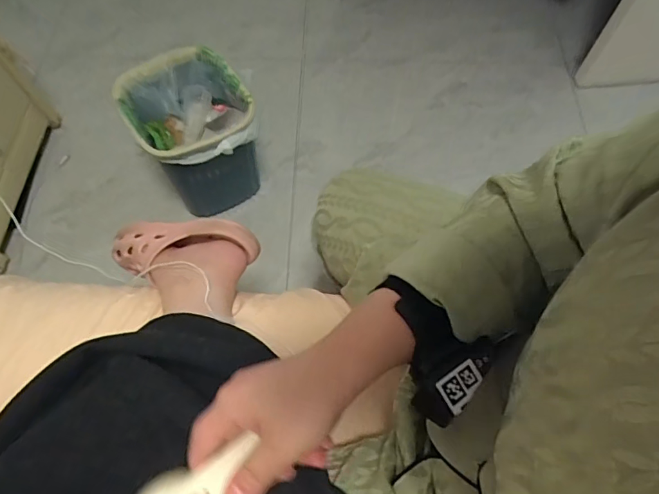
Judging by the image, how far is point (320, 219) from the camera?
2.049 ft

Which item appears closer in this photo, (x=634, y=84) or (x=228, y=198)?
(x=228, y=198)

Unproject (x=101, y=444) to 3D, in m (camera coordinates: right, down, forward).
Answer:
(-0.179, 0.155, 0.354)

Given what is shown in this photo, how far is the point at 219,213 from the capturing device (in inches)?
45.44

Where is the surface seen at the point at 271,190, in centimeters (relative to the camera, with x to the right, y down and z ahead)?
(-15.5, -15.0, 120.4)

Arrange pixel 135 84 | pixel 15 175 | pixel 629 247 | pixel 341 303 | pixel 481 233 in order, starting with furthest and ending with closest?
pixel 15 175 → pixel 135 84 → pixel 341 303 → pixel 481 233 → pixel 629 247

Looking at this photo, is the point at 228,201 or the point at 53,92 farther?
the point at 53,92

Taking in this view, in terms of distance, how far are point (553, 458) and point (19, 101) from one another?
1.334 metres

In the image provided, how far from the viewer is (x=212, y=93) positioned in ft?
3.419

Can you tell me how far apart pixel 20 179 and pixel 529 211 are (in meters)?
1.223

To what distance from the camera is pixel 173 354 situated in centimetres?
42.6

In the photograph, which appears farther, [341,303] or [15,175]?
[15,175]

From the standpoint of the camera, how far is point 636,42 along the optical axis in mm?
1273

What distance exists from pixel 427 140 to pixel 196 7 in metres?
0.819

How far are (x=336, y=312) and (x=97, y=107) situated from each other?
121.2cm

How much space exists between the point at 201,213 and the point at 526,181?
928 mm

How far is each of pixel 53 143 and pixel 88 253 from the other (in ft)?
1.152

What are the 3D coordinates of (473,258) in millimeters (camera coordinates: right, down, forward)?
(103, 9, 324)

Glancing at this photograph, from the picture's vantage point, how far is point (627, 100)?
143.4 centimetres

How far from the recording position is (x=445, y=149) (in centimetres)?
139.2

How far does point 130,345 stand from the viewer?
441 millimetres

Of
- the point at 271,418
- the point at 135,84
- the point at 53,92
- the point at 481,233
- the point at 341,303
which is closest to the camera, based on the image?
the point at 271,418

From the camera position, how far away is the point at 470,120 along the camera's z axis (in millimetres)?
1333
